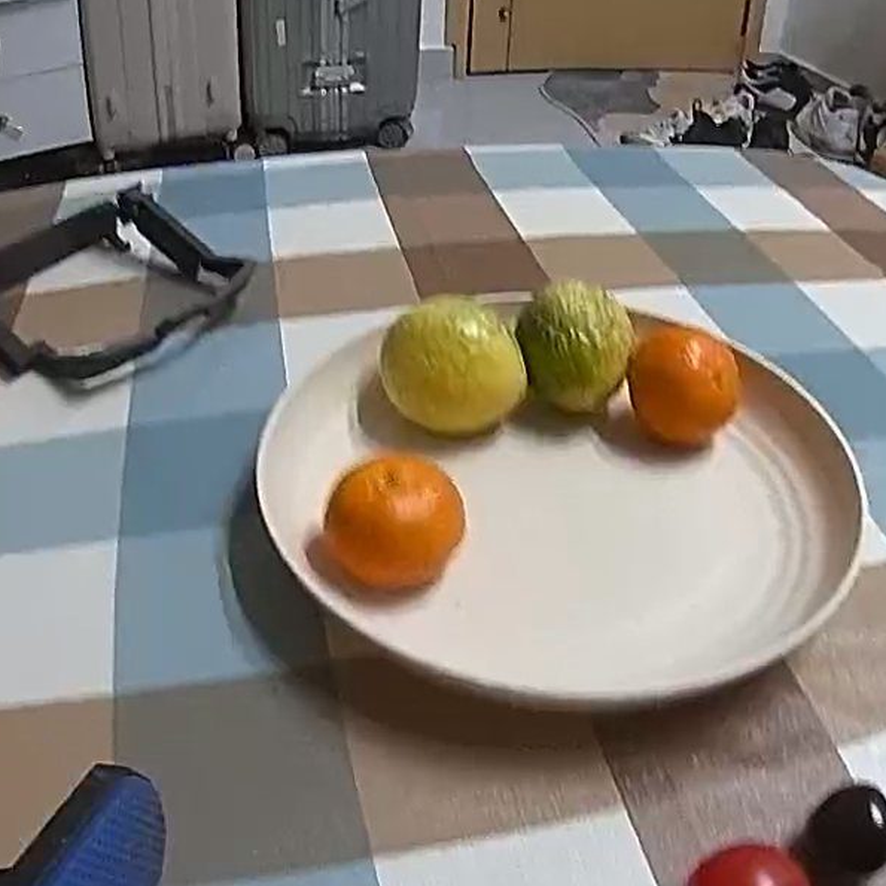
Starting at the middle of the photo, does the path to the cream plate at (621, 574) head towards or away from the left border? away from
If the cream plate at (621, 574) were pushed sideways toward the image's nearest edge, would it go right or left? right
